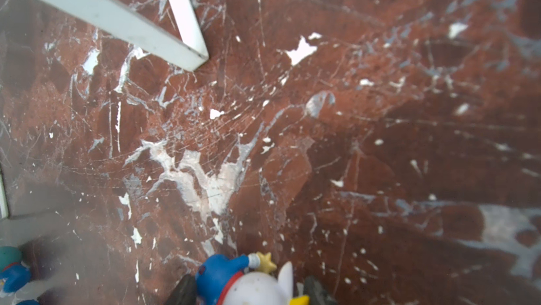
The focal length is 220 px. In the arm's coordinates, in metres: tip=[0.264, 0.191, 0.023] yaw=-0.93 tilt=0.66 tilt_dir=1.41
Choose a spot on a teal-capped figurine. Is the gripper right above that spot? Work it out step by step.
Teal-capped figurine: at (0, 265)
Going straight down, the gripper lands at: (244, 284)
Offset right in the image ≈ -0.248 m
Offset up in the image ≈ -0.040 m, ignoring height (the point only appears above the landing spot because of the viewpoint)
Image right, in the arm's axes = (cos(yaw), sin(yaw)) = (cos(-0.93), sin(-0.93)) = (0.598, -0.802)
Image up, in the arm's axes = (-sin(yaw), cos(yaw)) = (0.802, 0.598)
Move = offset right × image right + offset up × image up = -0.248 × (0.598, -0.802) + (-0.040) × (0.802, 0.598) = (-0.180, 0.175) m
Target = tip + move = (0.264, 0.191) + (-0.180, 0.175) = (0.084, 0.366) m
Distance to move = √((-0.180)² + 0.175²) = 0.251 m
Lined up (within 0.02 m)? 0.251 ≥ 0.02, so no
